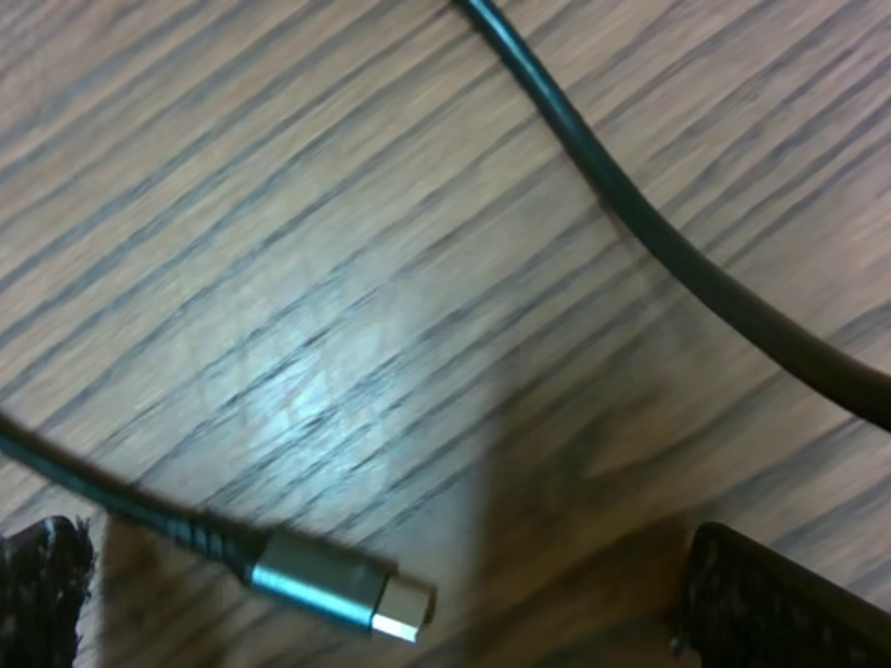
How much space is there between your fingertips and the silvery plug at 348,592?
11 millimeters

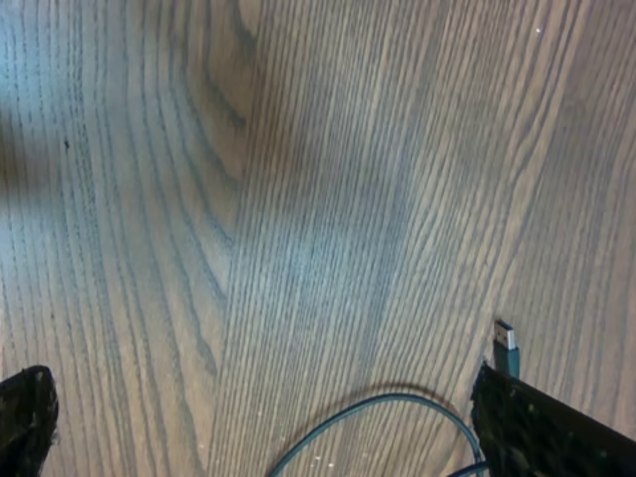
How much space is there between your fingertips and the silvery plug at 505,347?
220 millimeters

